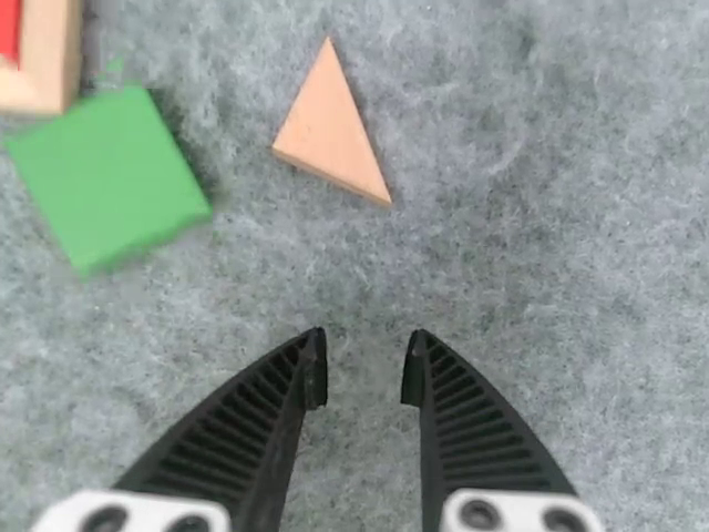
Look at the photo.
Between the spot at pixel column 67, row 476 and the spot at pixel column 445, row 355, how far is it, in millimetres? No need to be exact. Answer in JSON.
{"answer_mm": 102}

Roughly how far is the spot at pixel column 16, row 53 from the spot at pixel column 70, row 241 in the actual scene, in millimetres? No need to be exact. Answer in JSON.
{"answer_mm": 46}

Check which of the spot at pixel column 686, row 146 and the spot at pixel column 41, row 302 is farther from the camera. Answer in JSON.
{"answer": "spot at pixel column 686, row 146"}

